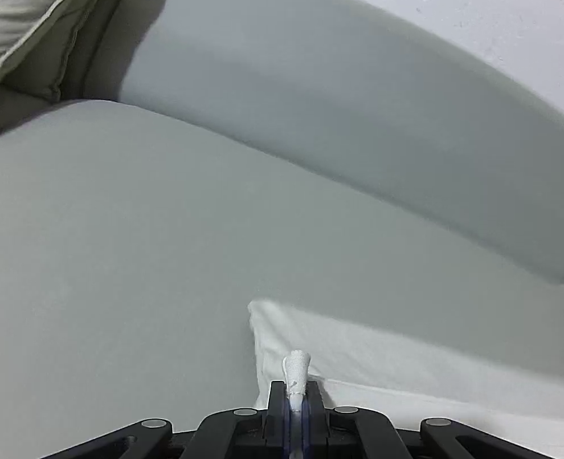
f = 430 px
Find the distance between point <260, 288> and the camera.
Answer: Depth: 363 millimeters.
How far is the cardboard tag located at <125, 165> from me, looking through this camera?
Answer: I'd need a view that shows the cardboard tag, and this one doesn't.
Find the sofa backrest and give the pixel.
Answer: <353, 78>
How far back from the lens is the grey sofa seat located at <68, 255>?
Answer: That's 324 millimeters.
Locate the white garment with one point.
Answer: <410, 363>
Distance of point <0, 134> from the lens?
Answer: Its depth is about 448 millimeters.
